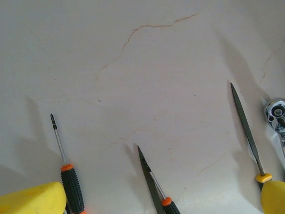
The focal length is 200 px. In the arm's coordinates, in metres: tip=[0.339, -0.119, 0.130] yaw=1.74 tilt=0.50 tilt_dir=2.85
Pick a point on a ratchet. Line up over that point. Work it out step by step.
Ratchet: at (279, 116)
Going straight down, the gripper lands at: (137, 153)
Offset right in the picture ≈ 0.157 m
Offset up in the picture ≈ 0.036 m
Picture right, in the arm's axes = (cos(yaw), sin(yaw)) = (cos(1.74), sin(1.74)) = (-0.168, 0.986)
Picture up, in the arm's axes = (-sin(yaw), cos(yaw)) = (-0.986, -0.168)
Move = offset right * picture right + offset up * picture up = 0.157 * (-0.168, 0.986) + 0.036 * (-0.986, -0.168) = (-0.062, 0.149) m
Target = tip + move = (0.339, -0.119) + (-0.062, 0.149) = (0.277, 0.030) m
Length of the move = sqrt((-0.062)^2 + 0.149^2) = 0.161 m
Lined up already (within 0.02 m)? 0.161 >= 0.02, so no
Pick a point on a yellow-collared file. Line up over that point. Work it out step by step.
Yellow-collared file: at (246, 131)
Going straight down, the gripper lands at: (137, 153)
Offset right in the picture ≈ 0.127 m
Offset up in the picture ≈ 0.019 m
Picture right, in the arm's axes = (cos(yaw), sin(yaw)) = (cos(1.74), sin(1.74)) = (-0.168, 0.986)
Picture up, in the arm's axes = (-sin(yaw), cos(yaw)) = (-0.986, -0.168)
Move = offset right * picture right + offset up * picture up = 0.127 * (-0.168, 0.986) + 0.019 * (-0.986, -0.168) = (-0.040, 0.122) m
Target = tip + move = (0.339, -0.119) + (-0.040, 0.122) = (0.299, 0.003) m
Length of the move = sqrt((-0.040)^2 + 0.122^2) = 0.128 m
Lined up already (within 0.02 m)? 0.128 >= 0.02, so no
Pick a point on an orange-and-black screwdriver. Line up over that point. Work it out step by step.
Orange-and-black screwdriver: at (72, 188)
Going straight down, the gripper lands at: (137, 153)
Offset right in the picture ≈ -0.061 m
Offset up in the picture ≈ -0.028 m
Picture right, in the arm's axes = (cos(yaw), sin(yaw)) = (cos(1.74), sin(1.74)) = (-0.168, 0.986)
Picture up, in the arm's axes = (-sin(yaw), cos(yaw)) = (-0.986, -0.168)
Move = offset right * picture right + offset up * picture up = -0.061 * (-0.168, 0.986) + (-0.028) * (-0.986, -0.168) = (0.038, -0.055) m
Target = tip + move = (0.339, -0.119) + (0.038, -0.055) = (0.377, -0.174) m
Length of the move = sqrt(0.038^2 + (-0.055)^2) = 0.067 m
Lined up already (within 0.02 m)? 0.067 >= 0.02, so no
